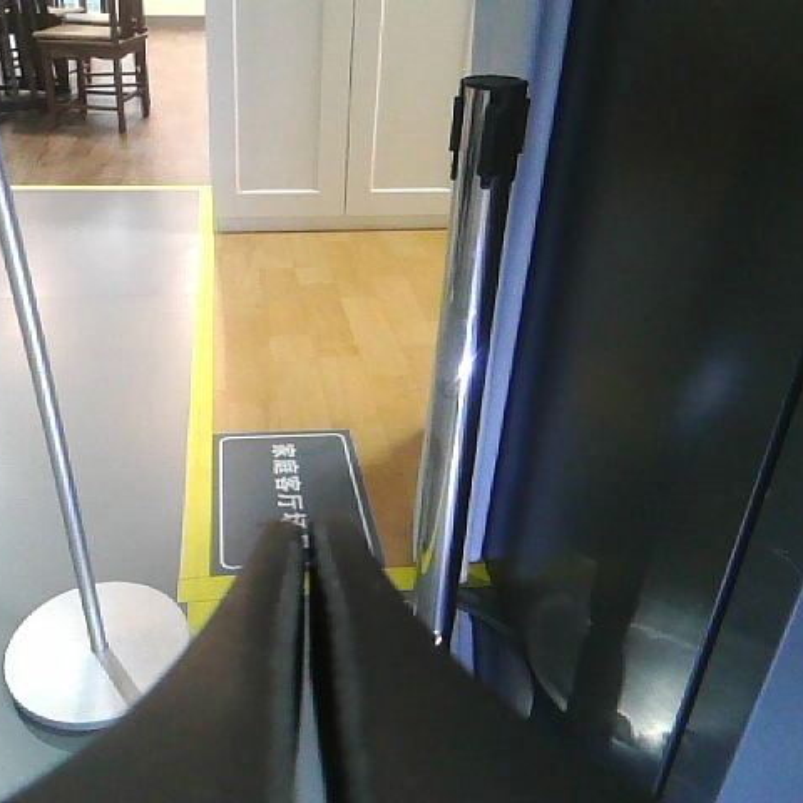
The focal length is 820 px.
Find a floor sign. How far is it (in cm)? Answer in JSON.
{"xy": [290, 502], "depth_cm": 159.4}
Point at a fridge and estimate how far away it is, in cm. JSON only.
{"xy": [658, 368], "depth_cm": 82.6}
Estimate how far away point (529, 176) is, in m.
1.078
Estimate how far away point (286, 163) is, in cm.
289.0
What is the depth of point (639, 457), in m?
0.868
